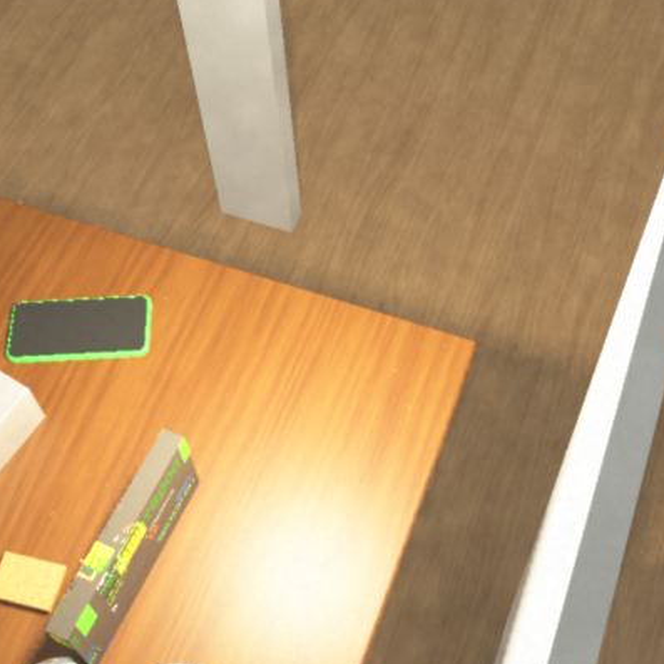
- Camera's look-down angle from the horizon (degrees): 60
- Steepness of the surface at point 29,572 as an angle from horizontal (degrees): 0
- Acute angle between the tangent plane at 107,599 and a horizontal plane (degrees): 90
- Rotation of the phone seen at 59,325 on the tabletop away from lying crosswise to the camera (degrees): 2
